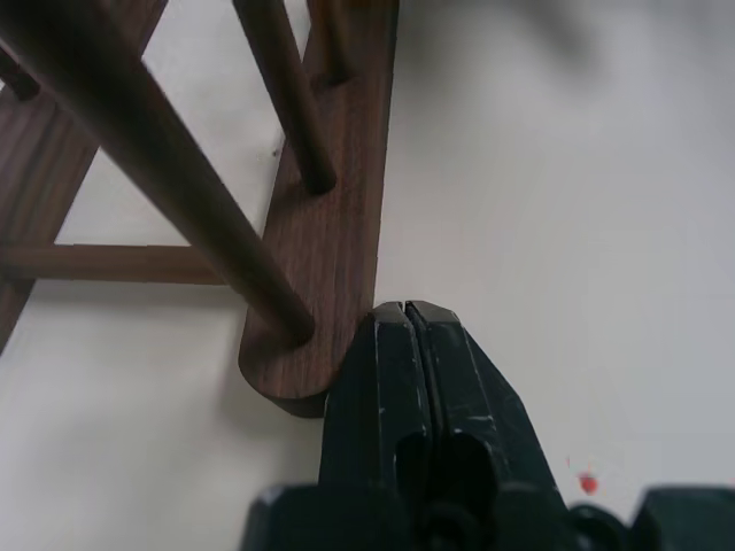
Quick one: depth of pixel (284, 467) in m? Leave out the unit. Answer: 0.098
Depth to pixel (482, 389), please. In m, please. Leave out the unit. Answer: 0.067
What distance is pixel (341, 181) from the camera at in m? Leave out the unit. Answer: 0.108
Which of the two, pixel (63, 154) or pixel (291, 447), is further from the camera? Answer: pixel (63, 154)
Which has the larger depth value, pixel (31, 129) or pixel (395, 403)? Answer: pixel (31, 129)
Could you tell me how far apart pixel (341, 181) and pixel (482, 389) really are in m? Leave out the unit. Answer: 0.062
